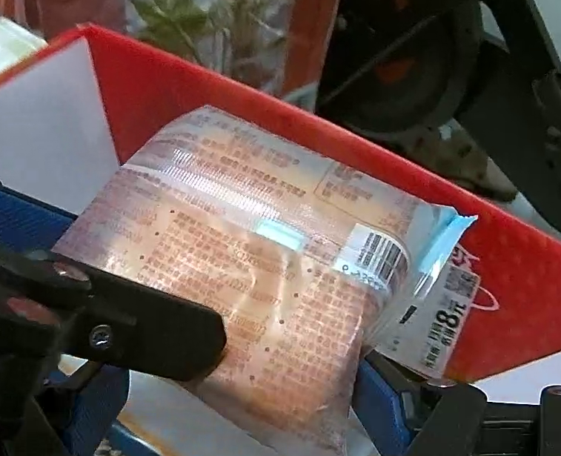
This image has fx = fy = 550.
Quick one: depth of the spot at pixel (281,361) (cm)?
12.1 centimeters from the camera.
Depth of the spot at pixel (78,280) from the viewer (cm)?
Somewhere near 9.1 centimeters.
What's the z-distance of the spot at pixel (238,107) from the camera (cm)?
24.3 centimeters, roughly.
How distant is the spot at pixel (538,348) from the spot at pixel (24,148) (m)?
~0.263 meters
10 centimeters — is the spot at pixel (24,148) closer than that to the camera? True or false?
false
